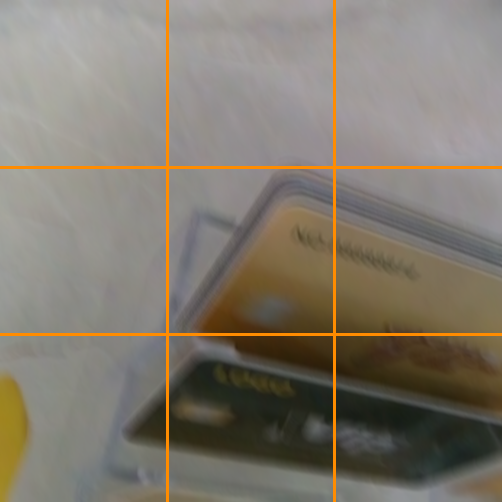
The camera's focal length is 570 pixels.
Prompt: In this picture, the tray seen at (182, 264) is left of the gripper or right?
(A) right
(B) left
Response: B

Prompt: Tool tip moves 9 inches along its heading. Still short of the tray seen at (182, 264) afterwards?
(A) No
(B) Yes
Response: A

